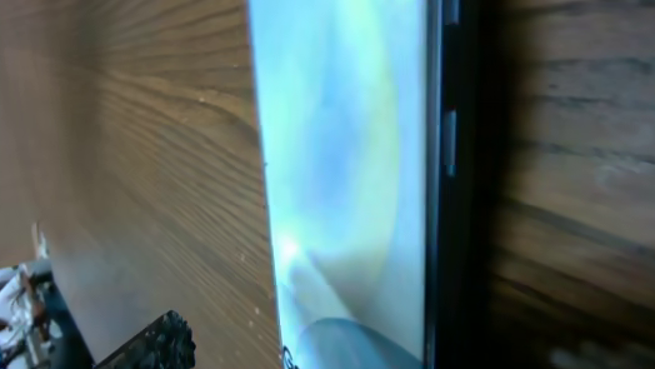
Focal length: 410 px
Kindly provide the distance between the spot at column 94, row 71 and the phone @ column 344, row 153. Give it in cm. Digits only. 23.6
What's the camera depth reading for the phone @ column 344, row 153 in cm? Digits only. 9.1
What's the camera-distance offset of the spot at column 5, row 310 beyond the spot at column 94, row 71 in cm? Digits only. 245.8
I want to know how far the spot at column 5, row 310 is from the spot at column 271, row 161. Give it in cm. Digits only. 353.3
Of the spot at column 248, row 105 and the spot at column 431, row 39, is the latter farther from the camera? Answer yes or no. No.
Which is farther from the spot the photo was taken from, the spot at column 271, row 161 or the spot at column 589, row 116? spot at column 271, row 161
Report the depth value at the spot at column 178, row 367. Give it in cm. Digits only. 8.2
